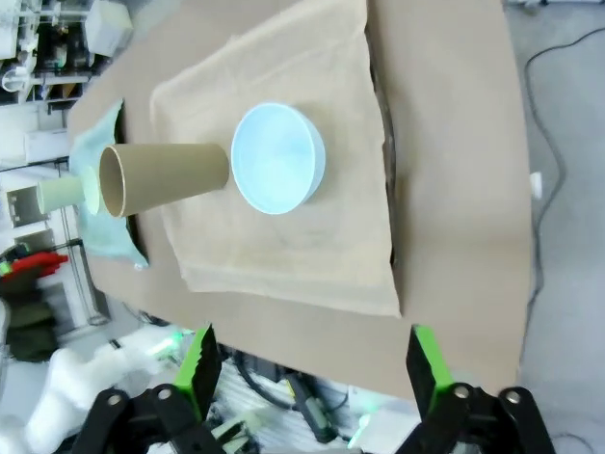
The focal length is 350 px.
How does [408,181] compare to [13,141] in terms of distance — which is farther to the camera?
[13,141]

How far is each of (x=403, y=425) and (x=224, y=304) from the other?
36.5 centimetres

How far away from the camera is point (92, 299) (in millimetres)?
3727

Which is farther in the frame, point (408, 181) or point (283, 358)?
point (283, 358)

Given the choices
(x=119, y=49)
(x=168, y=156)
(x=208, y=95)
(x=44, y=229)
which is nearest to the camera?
(x=168, y=156)

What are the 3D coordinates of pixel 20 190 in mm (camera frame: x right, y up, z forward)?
(-3201, 436, 3041)

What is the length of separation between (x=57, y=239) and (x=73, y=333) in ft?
3.775

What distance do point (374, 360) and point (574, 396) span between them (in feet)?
3.948

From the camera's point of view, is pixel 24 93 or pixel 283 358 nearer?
pixel 283 358

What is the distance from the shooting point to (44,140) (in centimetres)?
314.6

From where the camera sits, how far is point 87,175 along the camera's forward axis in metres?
0.715

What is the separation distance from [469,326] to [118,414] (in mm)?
330

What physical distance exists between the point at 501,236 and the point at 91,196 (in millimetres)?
808

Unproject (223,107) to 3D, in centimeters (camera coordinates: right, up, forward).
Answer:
(-10.9, 16.4, 45.2)

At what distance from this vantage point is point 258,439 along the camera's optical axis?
2.818 feet

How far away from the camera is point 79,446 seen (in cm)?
6.5

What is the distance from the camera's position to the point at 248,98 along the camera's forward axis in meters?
0.421

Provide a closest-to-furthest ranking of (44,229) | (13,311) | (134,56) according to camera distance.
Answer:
(134,56)
(13,311)
(44,229)

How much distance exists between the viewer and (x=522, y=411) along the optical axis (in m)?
0.077

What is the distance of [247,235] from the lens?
467mm

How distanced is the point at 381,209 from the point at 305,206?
3.87 inches

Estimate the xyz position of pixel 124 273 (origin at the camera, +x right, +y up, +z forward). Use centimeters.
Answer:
(-45.6, -11.7, 81.4)

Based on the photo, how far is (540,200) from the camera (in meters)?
0.940
